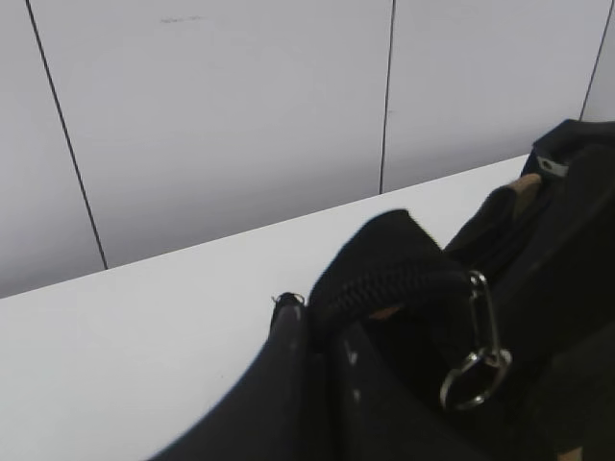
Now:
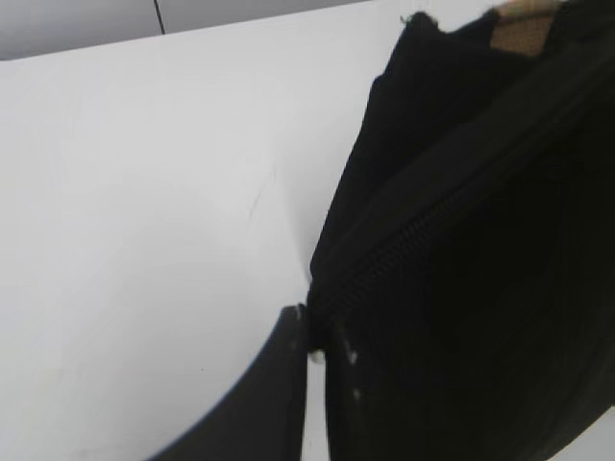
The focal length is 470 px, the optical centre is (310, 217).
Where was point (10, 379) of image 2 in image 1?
out of view
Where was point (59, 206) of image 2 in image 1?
out of view
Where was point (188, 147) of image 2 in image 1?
[98, 393]
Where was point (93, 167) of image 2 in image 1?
out of view
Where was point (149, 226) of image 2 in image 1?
out of view
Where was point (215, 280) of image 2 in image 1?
out of view
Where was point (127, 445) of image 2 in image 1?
out of view
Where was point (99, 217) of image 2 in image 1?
out of view
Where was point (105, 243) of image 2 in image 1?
out of view
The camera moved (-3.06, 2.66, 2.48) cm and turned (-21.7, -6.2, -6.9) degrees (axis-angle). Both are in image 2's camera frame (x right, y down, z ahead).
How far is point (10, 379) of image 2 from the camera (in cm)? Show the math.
In image 1: out of view, so can't triangulate
Estimated depth: about 26.9 cm
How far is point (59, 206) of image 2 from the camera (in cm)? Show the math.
In image 1: out of view, so can't triangulate
Estimated depth: about 34.5 cm
